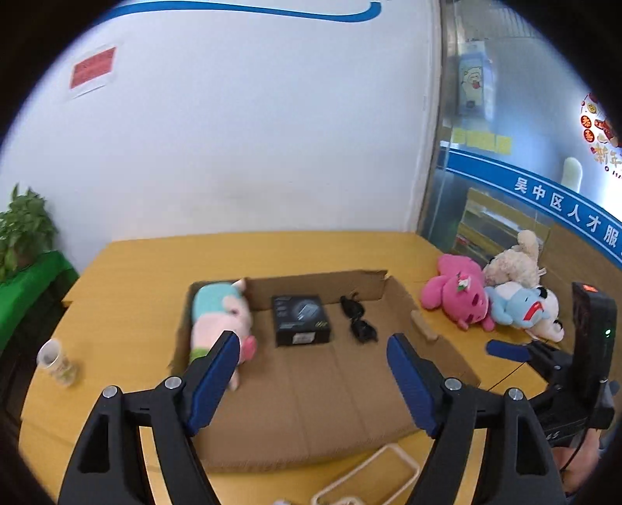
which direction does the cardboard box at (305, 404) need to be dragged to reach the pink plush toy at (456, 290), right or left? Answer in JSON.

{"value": "right"}

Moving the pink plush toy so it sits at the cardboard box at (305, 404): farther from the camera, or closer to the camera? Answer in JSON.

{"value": "closer"}

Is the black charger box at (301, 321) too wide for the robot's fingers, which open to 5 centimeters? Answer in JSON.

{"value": true}

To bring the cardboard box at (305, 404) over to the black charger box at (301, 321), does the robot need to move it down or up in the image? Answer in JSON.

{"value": "up"}

